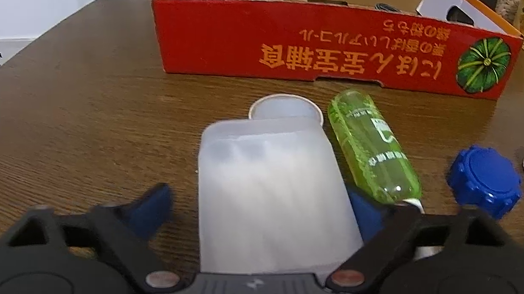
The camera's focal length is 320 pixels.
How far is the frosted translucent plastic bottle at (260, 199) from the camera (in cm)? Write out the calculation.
True span ≈ 5.9 cm
Opposite edges: (198, 200), (348, 198)
Apparent span = √((348 − 198)² + (200 − 198)²) = 150 px
Distance from the camera = focal length × true span / apparent span = 320 × 5.9 / 150 = 12.6 cm
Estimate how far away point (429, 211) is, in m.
0.157
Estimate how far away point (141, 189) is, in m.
0.172
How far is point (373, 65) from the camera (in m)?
0.244
